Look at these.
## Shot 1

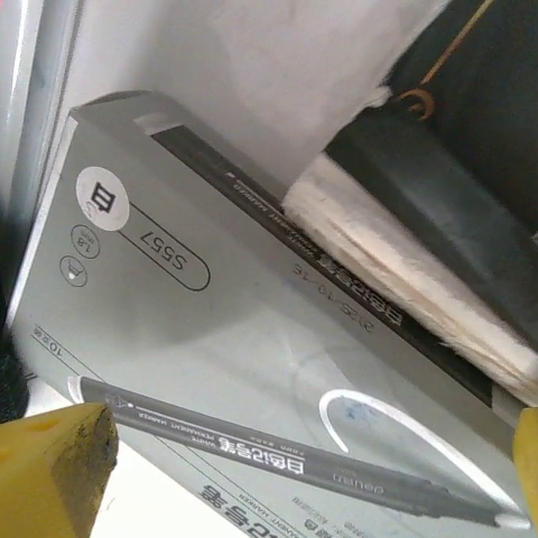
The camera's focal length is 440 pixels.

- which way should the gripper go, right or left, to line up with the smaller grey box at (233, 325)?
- Left
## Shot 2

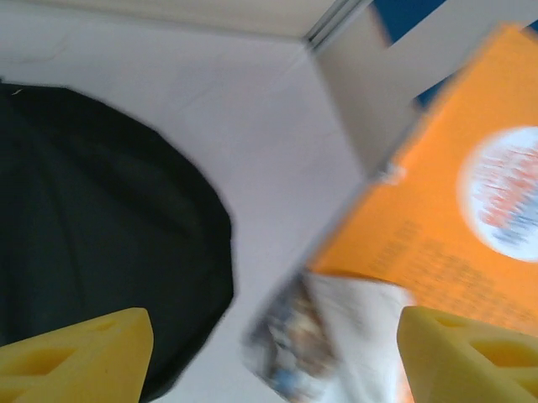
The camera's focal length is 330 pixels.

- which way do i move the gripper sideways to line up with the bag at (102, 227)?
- Left
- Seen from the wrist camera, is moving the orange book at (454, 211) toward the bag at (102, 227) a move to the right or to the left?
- Left
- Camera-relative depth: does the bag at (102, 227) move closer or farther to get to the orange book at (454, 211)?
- Closer
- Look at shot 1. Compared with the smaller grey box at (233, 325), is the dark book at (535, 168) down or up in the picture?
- Up
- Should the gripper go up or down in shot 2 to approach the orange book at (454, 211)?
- Up
